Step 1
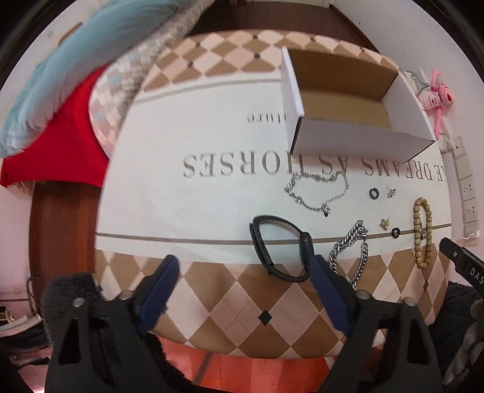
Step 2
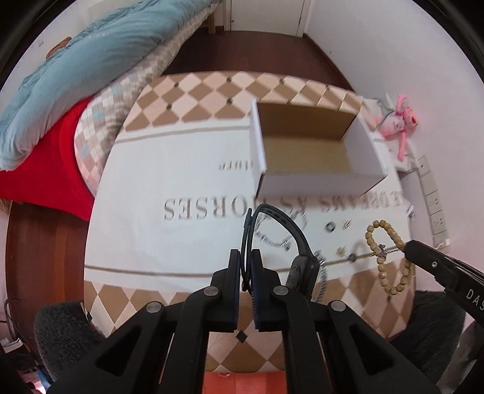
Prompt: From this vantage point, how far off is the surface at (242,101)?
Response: Somewhere near 325mm.

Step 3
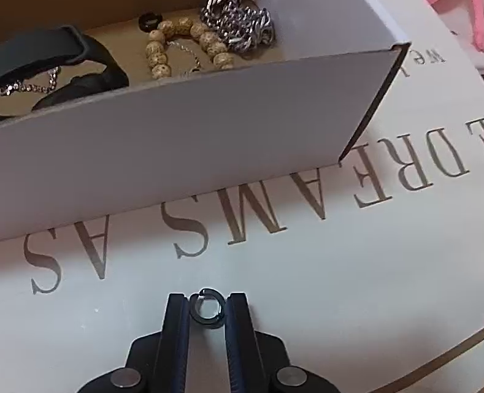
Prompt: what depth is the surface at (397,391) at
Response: Approximately 126mm.

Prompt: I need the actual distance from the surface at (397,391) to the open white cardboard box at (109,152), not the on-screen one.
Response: My estimate is 137mm.

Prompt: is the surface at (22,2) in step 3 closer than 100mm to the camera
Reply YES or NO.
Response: NO

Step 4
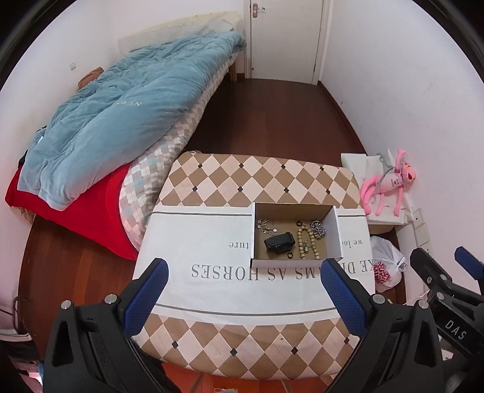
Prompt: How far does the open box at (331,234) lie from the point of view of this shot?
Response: Maybe 376mm.

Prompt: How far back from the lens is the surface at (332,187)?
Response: Maybe 490mm.

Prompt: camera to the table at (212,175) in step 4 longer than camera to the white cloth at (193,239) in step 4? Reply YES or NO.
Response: YES

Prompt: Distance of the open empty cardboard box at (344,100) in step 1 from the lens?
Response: Estimated at 213mm.

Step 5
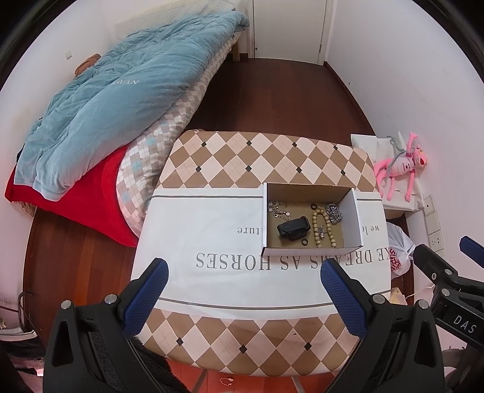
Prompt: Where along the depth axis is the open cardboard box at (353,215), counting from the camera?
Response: It's 318mm away.

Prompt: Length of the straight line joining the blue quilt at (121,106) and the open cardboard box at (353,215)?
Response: That's roughly 621mm.

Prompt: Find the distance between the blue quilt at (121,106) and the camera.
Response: Estimated at 372mm.

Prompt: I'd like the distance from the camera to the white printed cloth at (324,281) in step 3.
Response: It's 143mm away.

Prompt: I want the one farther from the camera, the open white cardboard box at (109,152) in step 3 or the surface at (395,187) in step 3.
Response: That would be the surface at (395,187) in step 3.

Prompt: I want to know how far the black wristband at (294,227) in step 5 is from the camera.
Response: I'd say 314mm.

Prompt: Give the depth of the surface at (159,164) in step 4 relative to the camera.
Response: Close to 547mm.

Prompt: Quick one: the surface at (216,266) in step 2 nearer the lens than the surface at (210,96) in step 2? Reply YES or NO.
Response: YES

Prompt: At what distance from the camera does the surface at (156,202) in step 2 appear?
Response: Somewhere near 247mm.

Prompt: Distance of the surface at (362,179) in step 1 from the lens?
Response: The camera is 192mm from the surface at (362,179) in step 1.

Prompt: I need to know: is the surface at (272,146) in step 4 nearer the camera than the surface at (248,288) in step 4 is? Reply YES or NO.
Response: NO

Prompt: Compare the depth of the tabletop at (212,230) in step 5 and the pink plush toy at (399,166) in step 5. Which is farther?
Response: That would be the pink plush toy.

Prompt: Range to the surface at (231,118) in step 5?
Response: I'd estimate 1204mm.

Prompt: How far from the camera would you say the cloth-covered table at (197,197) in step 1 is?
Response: I'd estimate 208mm.

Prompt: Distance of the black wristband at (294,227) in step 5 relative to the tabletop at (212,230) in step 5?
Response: About 165mm, straight-line.

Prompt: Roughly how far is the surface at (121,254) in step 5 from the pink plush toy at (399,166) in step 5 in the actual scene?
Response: About 1479mm apart.

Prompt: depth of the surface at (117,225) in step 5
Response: It's about 462mm away.

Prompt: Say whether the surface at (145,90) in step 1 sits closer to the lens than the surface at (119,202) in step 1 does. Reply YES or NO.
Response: NO

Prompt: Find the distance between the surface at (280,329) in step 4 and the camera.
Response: It's 309mm away.

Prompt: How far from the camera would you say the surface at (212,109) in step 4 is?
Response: Looks like 1537mm.

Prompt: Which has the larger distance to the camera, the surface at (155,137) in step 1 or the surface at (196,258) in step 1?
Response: That's the surface at (155,137) in step 1.

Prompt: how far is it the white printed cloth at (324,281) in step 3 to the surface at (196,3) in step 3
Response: Straight line: 164mm.

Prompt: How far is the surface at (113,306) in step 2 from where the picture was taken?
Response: That's 189mm.

